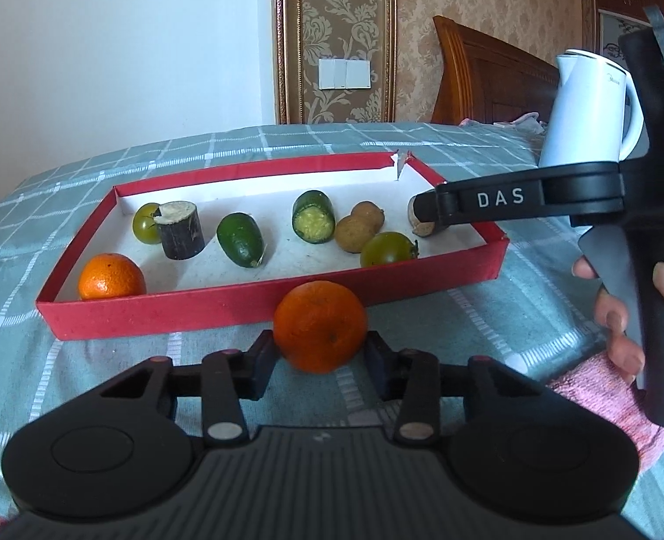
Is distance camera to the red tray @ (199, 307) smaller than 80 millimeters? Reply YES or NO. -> NO
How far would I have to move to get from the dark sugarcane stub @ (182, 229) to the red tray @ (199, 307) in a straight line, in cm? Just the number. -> 7.9
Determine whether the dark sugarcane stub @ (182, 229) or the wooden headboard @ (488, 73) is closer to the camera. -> dark sugarcane stub
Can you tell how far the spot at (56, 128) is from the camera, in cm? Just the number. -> 53.3
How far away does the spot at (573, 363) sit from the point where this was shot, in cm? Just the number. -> 15.0
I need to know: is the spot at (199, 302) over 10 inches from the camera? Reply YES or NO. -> NO
